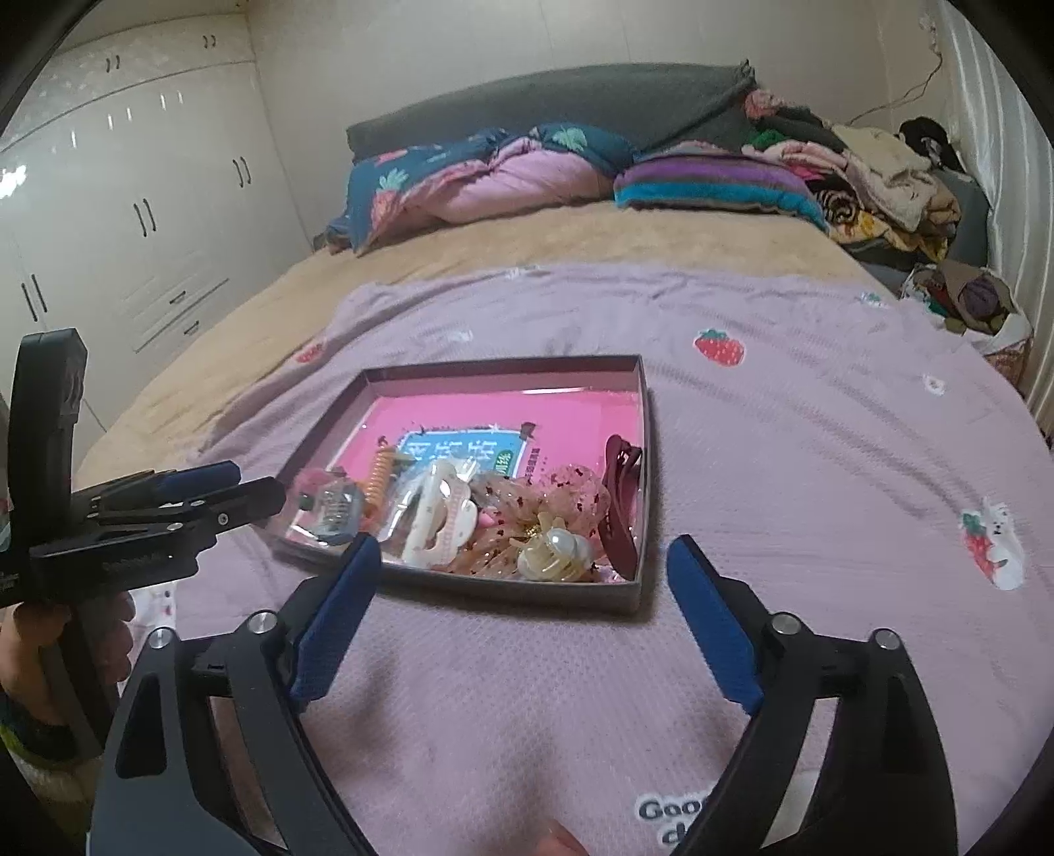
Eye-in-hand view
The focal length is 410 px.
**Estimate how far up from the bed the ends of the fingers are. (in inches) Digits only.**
4.6

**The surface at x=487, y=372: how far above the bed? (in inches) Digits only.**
0.8

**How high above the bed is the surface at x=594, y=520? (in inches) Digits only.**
1.0

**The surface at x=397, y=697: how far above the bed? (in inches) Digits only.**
0.0

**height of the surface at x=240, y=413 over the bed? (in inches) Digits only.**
1.0

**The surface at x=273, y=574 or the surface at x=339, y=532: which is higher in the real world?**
surface at x=339, y=532

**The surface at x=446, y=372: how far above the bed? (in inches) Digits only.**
0.9

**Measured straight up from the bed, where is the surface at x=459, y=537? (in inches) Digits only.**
1.1

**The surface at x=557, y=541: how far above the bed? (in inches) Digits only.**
2.0

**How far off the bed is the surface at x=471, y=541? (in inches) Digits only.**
0.9

